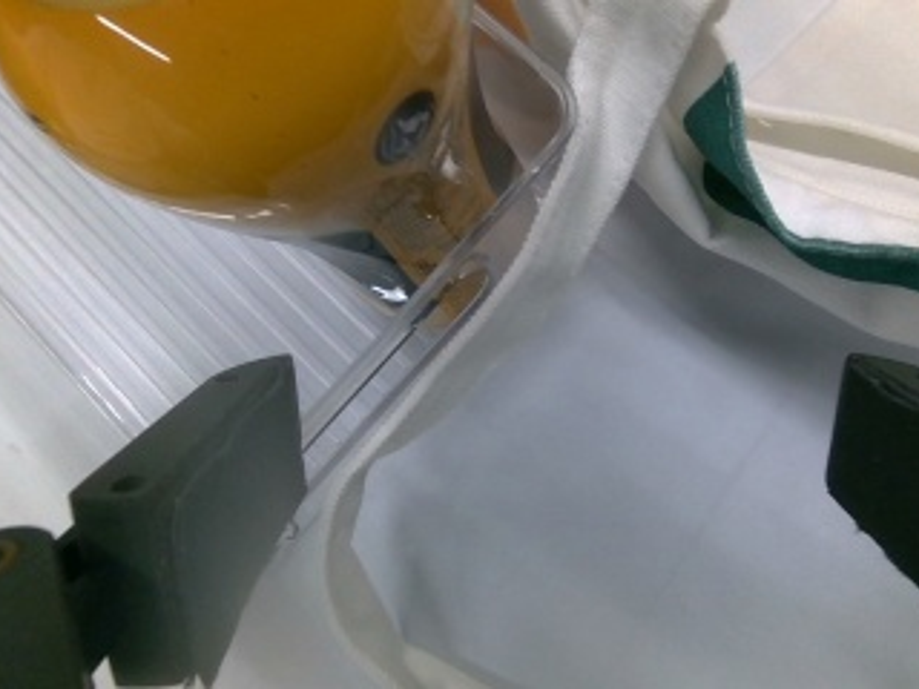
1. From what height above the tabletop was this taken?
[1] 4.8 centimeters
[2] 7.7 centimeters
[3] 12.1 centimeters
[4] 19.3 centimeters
4
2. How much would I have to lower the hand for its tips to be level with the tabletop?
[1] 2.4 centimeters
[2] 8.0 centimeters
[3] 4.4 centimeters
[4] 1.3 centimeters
2
